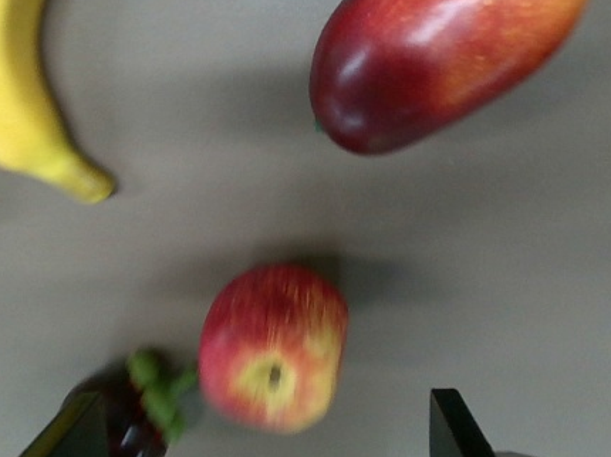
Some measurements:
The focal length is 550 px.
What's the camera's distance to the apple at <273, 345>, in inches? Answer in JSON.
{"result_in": 9.1}

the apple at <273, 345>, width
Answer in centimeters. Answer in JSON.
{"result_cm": 6.3}

